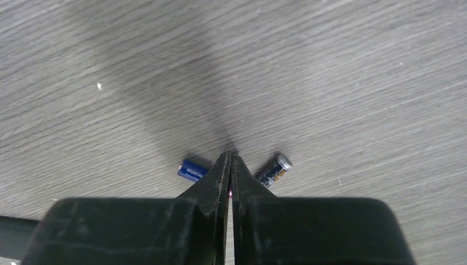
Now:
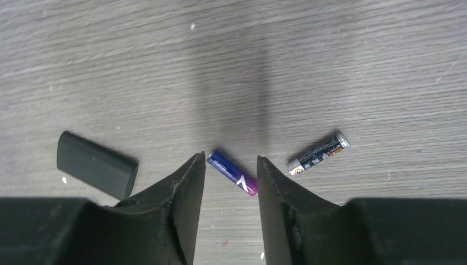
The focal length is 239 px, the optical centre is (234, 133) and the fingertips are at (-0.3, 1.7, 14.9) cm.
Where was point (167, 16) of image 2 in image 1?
[69, 81]
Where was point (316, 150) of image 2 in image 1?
[261, 177]
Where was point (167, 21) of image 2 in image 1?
[71, 86]
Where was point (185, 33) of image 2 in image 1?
[94, 94]
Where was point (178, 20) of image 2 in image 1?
[81, 82]
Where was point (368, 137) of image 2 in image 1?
[309, 152]
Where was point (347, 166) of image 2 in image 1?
[298, 183]
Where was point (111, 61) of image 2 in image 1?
[24, 137]
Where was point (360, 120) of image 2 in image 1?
[297, 138]
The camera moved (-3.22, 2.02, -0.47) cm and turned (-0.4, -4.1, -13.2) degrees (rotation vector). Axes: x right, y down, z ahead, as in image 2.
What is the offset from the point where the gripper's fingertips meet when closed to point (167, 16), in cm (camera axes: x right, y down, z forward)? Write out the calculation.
In image 1: (69, 81)
Lens distortion: small
Corrected for the turn = (69, 81) rotated by (0.4, 4.1, 13.2) degrees = (108, 49)
Parallax in x = 108 - 167 = -59 px
Pixels from centre = 108 - 234 = -126 px
Depth = (focal length * move right - pixels from centre * move ahead) / parallax = (239 * (-3.22) - (-126) * (-0.47)) / (-59) = (-769.58 - 59.22) / (-59) = -828.8 / (-59) = 14.0 cm
Right of the camera = (x - centre x) * depth / focal length = (167 - 234) * 14.0 / 239 = -3.9 cm
Down from the camera = (y - centre y) * depth / focal length = (16 - 133) * 14.0 / 239 = -6.9 cm
From the fingertips = (right, down, depth) - fingertips = (-3.9, -6.9, 14.0) - (-0.3, 1.7, 14.9) = (-3.6, -8.6, -0.9) cm
Between the fingers? no
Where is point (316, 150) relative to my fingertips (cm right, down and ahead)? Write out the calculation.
In image 1: (261, 177)
Lens distortion: small
Corrected for the turn = (261, 177) rotated by (0.4, 4.1, 13.2) degrees = (268, 183)
Parallax in x = 268 - 316 = -48 px
Pixels from centre = 268 - 234 = 34 px
Depth = (focal length * move right - pixels from centre * move ahead) / parallax = (239 * (-3.22) - 34 * (-0.47)) / (-48) = (-769.58 - (-15.98)) / (-48) = -753.6 / (-48) = 15.7 cm
Right of the camera = (x - centre x) * depth / focal length = (316 - 234) * 15.7 / 239 = 5.4 cm
Down from the camera = (y - centre y) * depth / focal length = (150 - 133) * 15.7 / 239 = 1.1 cm
From the fingertips = (right, down, depth) - fingertips = (5.4, 1.1, 15.7) - (-0.3, 1.7, 14.9) = (5.7, -0.6, 0.8) cm
Between the fingers? no
